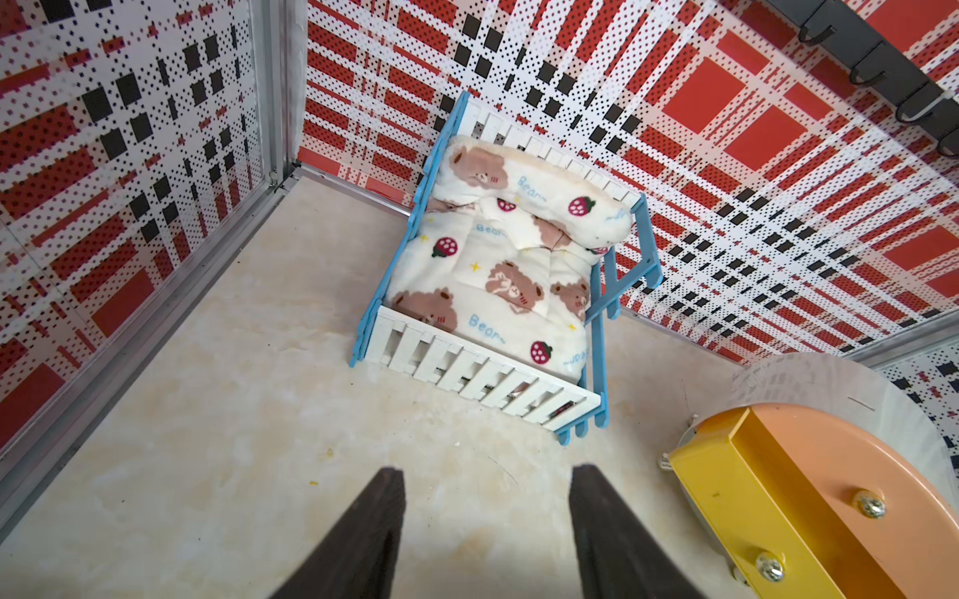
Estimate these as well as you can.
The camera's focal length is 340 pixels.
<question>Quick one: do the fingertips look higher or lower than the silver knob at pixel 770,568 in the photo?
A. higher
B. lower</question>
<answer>A. higher</answer>
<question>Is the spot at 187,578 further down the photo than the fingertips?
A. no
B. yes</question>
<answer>B. yes</answer>
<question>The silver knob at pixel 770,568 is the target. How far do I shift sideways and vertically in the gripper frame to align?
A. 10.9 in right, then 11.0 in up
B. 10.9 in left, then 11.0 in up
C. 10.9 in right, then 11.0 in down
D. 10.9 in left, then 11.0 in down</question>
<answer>C. 10.9 in right, then 11.0 in down</answer>
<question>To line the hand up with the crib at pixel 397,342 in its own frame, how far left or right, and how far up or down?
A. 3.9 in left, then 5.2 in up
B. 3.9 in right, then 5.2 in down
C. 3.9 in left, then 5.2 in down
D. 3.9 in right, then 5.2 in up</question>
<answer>C. 3.9 in left, then 5.2 in down</answer>
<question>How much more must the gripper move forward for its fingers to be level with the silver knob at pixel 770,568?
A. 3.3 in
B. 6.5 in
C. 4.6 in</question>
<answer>C. 4.6 in</answer>
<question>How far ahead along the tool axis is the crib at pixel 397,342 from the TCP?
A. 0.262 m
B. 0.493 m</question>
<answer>A. 0.262 m</answer>
